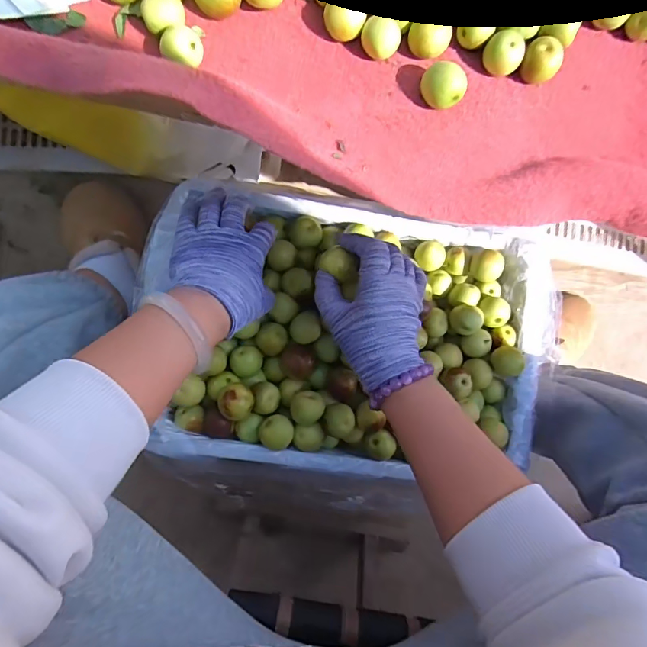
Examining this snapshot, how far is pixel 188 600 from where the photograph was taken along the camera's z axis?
1.074 ft

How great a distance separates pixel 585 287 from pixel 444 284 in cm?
39.7

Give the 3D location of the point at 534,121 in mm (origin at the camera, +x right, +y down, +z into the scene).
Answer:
(185, -177, 387)

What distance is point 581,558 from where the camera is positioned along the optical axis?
262mm

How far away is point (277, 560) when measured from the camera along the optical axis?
2.255ft

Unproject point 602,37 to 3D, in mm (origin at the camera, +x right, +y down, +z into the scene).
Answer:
(254, -261, 401)

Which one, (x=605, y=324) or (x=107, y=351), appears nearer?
(x=107, y=351)

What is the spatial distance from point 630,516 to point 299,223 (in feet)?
1.312

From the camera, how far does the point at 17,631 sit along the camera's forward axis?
19.8cm

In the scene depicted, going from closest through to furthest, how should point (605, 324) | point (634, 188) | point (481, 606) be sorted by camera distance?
point (481, 606) → point (634, 188) → point (605, 324)

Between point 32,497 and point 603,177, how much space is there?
434 millimetres

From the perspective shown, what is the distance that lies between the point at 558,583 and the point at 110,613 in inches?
11.18

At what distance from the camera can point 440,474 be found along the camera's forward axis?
0.332 m

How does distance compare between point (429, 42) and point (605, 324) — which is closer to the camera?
point (429, 42)

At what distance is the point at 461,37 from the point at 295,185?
37.9 cm

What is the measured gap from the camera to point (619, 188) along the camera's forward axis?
0.352 m

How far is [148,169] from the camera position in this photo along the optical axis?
58.2cm

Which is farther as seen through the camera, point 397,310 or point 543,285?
point 543,285

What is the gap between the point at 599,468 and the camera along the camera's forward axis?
429 mm

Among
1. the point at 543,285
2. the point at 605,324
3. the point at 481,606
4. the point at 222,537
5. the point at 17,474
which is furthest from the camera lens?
the point at 605,324

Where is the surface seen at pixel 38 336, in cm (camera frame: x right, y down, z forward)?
(-25.0, 1.2, 38.6)

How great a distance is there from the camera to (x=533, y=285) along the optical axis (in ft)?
1.640

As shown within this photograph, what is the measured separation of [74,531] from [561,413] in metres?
0.464
